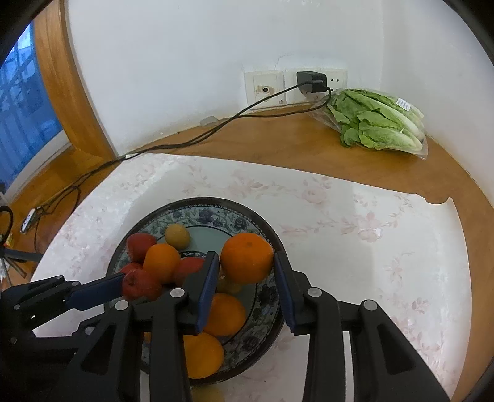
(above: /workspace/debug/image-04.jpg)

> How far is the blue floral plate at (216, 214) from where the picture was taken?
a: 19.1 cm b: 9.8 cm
a
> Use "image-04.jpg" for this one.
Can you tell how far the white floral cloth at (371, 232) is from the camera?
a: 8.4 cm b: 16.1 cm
b
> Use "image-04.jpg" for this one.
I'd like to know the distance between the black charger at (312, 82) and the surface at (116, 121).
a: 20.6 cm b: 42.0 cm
b
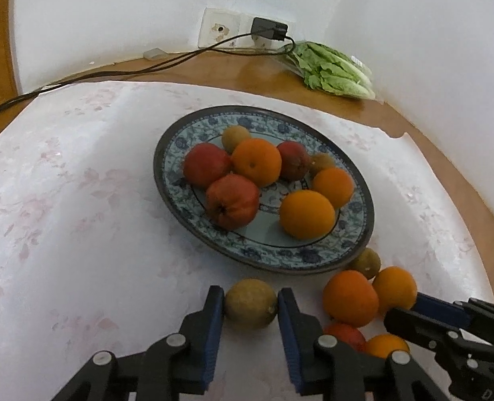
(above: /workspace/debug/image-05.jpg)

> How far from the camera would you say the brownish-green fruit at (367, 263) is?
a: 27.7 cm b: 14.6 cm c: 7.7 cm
b
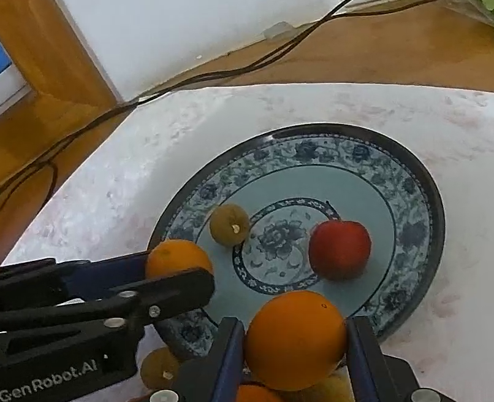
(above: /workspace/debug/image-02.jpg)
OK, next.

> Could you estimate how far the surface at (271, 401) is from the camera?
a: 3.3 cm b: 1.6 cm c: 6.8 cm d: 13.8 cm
d
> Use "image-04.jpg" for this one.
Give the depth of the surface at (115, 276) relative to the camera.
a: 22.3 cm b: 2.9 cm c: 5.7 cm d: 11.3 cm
d
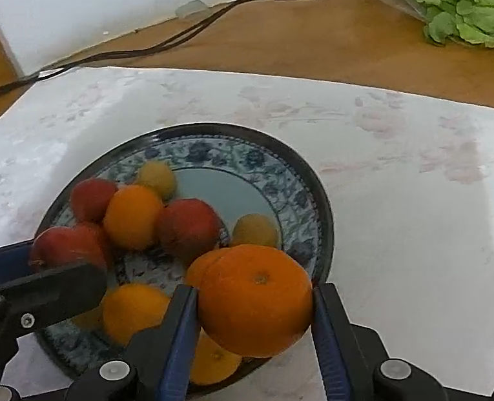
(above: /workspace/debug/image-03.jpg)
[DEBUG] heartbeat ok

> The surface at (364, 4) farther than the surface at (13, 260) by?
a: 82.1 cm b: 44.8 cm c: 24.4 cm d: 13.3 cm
c
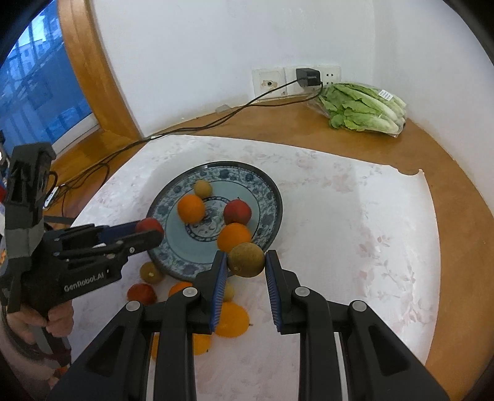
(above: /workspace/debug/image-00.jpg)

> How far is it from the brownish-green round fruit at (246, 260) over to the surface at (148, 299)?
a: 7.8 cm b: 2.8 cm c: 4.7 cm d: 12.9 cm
d
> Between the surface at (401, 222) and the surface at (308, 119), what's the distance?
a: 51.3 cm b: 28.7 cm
b
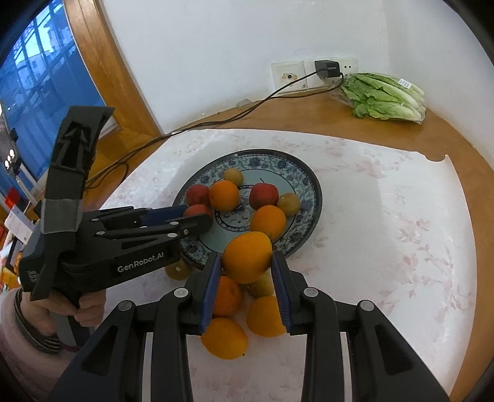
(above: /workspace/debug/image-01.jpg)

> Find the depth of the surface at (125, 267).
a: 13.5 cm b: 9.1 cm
b
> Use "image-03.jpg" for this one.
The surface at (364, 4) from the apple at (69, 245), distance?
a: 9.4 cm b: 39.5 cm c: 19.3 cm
b
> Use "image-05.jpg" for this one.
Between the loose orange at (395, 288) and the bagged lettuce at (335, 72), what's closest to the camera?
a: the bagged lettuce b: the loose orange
b
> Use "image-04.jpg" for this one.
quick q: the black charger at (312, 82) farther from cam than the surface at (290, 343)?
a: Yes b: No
a
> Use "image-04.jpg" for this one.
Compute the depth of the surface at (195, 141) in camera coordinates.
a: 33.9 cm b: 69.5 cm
a
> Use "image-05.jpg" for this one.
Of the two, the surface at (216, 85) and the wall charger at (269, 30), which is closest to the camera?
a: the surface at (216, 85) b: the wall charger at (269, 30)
a
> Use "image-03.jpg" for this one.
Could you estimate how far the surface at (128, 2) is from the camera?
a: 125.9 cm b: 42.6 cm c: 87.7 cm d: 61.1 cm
b
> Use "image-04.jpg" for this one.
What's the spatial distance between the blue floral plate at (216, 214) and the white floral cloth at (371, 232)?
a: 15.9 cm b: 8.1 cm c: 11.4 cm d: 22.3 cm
a
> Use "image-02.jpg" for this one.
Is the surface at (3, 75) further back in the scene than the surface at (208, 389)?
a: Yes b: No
a
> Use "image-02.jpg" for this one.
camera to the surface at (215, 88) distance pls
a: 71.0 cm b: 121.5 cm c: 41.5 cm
c
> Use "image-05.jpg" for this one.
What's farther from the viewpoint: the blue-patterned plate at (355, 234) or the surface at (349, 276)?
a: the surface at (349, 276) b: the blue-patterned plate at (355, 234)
b
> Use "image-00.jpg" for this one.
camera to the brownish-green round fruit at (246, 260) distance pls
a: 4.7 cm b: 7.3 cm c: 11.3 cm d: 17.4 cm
c
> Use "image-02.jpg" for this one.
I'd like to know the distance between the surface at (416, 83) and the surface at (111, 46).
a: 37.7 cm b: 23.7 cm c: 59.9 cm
a
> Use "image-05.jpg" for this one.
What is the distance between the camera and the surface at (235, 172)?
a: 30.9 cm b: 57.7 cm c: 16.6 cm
c
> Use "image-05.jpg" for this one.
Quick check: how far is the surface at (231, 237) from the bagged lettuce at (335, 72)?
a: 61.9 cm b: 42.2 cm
b
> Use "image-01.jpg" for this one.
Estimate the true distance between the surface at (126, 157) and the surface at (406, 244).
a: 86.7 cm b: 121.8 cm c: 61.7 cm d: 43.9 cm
c
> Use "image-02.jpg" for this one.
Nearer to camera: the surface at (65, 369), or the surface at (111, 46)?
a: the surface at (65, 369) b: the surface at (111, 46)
a
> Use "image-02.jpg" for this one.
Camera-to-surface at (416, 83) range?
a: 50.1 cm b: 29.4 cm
b
